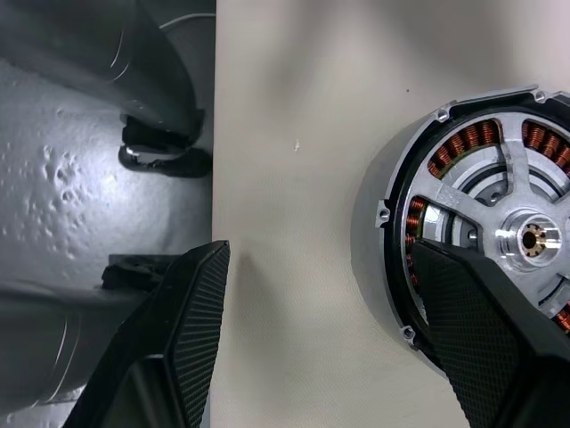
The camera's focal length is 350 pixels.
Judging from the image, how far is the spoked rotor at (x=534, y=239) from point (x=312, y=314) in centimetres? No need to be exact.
about 7 centimeters
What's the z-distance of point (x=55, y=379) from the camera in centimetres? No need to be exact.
about 27 centimeters
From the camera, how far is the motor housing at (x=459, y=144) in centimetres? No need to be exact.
about 10 centimeters
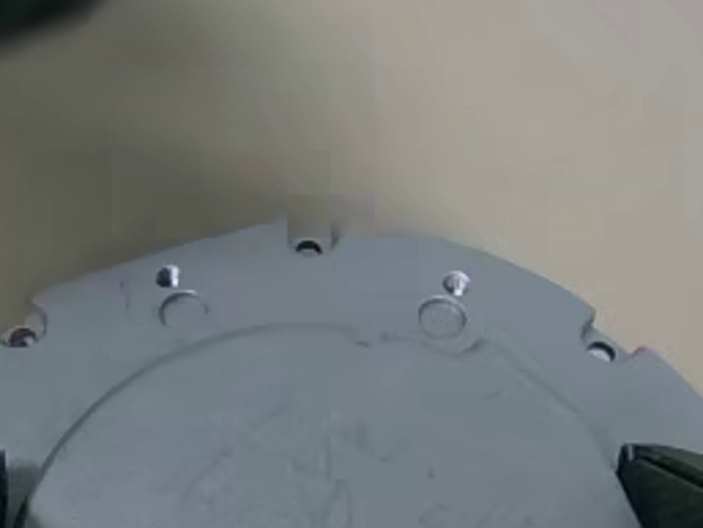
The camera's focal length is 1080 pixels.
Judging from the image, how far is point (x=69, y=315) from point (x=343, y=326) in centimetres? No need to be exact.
about 3 centimeters
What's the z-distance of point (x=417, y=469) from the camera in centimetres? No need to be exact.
about 9 centimeters
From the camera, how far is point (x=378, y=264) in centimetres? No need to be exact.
about 11 centimeters
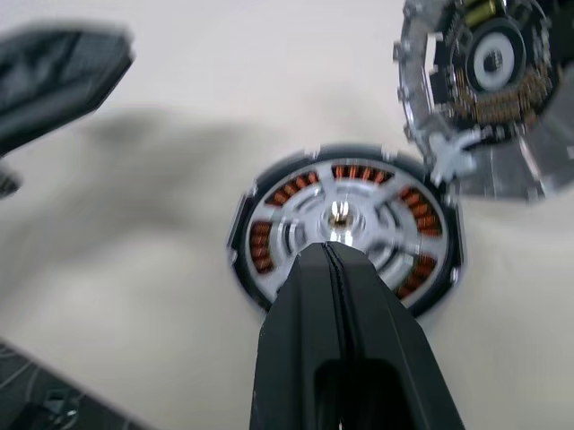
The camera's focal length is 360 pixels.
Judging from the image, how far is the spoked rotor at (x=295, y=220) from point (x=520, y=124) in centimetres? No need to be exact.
about 8 centimeters
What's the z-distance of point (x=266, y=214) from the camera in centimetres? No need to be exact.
about 15 centimeters
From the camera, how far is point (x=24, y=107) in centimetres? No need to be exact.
about 13 centimeters
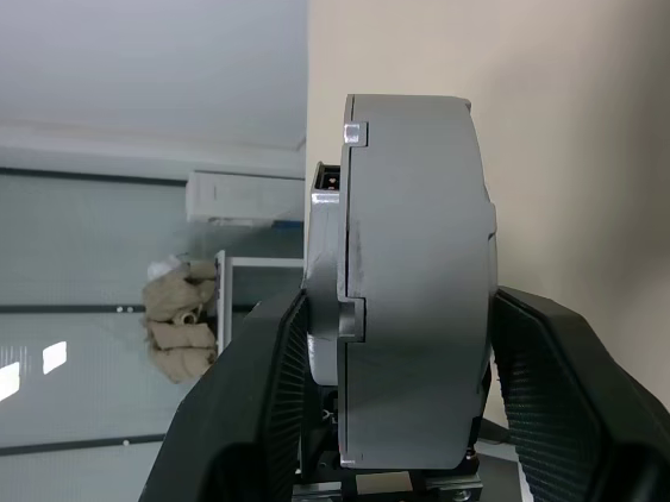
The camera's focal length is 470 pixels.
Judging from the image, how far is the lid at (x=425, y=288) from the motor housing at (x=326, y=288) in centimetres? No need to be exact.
about 2 centimeters
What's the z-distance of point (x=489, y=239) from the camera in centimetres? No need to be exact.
about 9 centimeters
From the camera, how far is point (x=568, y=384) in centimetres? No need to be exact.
about 7 centimeters
